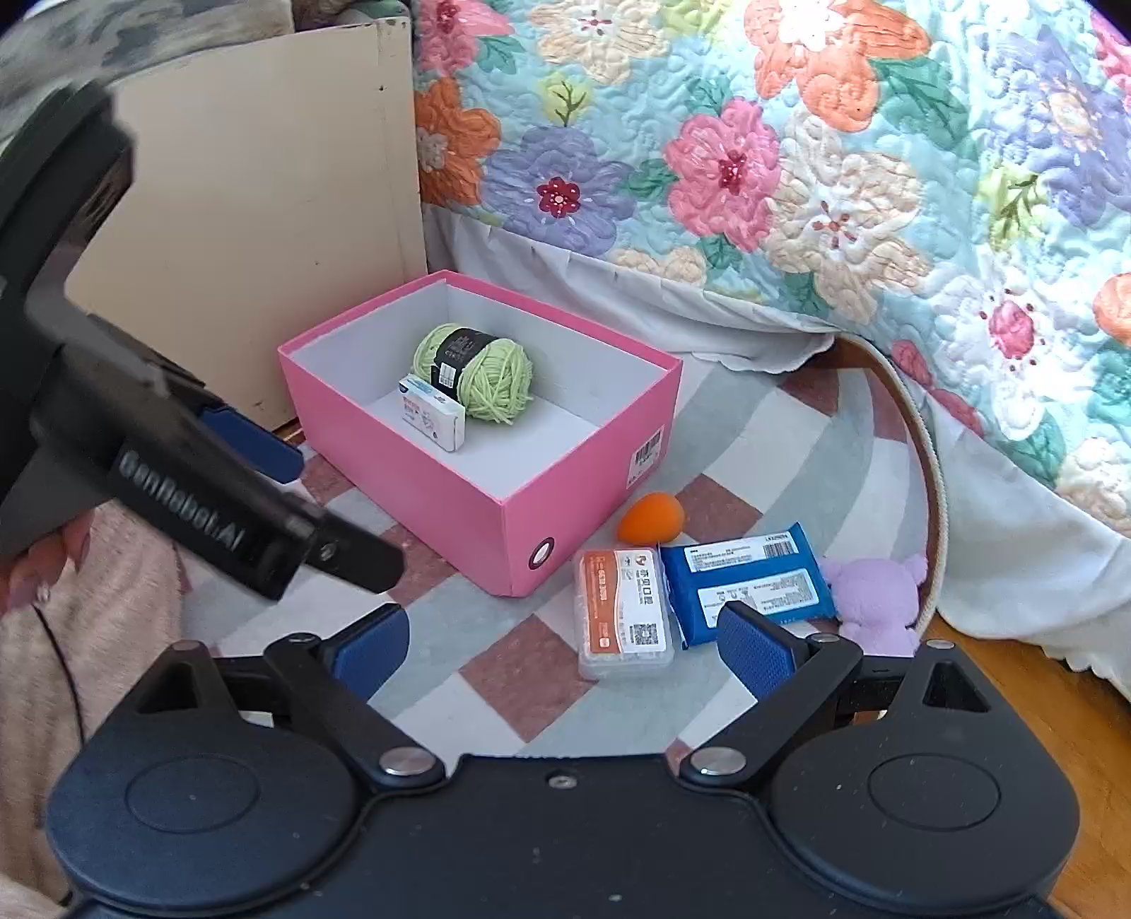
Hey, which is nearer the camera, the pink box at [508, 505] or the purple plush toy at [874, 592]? The pink box.
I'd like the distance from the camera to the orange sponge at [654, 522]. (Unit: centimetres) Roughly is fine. ~39 cm.
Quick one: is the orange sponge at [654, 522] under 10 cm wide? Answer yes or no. Yes.
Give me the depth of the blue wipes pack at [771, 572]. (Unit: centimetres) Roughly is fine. ~37 cm.
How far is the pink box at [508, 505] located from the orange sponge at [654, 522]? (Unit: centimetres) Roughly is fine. ~14 cm.
